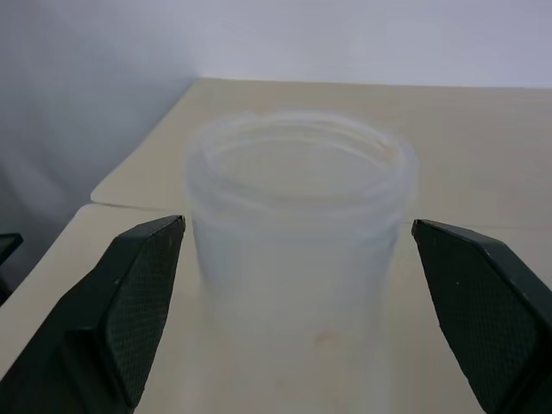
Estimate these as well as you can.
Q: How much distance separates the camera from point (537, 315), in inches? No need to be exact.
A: 2 inches, roughly.
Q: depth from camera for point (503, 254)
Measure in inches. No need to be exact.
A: 3 inches.
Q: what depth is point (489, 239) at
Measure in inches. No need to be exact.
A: Roughly 3 inches.
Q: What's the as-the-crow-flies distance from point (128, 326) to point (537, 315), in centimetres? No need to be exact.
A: Around 7 centimetres, point to point.
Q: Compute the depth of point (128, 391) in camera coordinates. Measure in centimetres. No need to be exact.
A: About 6 centimetres.
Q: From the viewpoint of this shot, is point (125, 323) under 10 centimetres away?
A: yes
